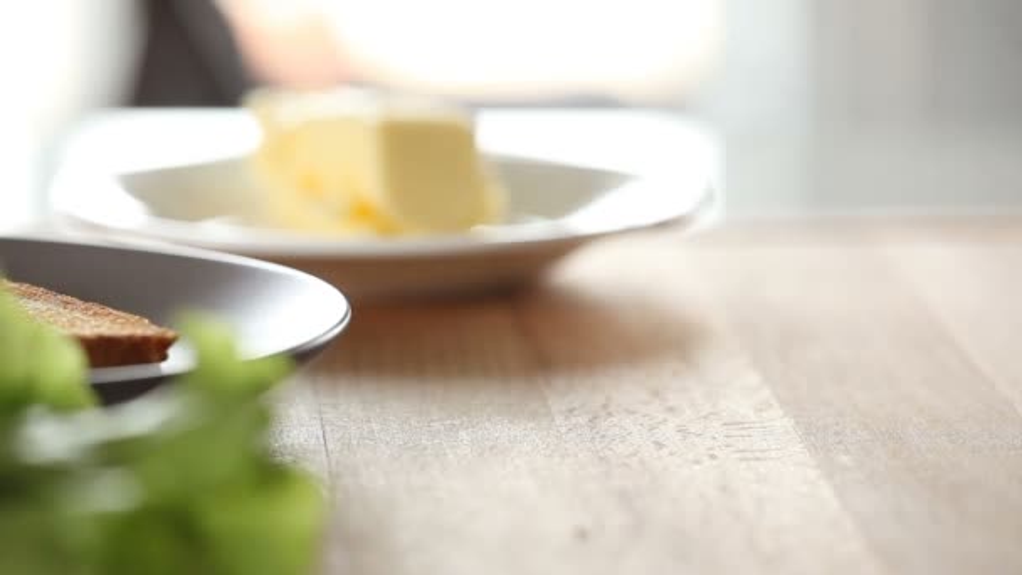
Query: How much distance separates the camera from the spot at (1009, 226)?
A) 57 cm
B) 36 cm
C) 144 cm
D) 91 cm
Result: D
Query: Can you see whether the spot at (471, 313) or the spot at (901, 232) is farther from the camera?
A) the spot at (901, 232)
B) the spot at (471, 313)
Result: A
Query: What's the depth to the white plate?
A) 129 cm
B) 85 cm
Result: B
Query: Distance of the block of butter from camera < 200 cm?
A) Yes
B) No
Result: A
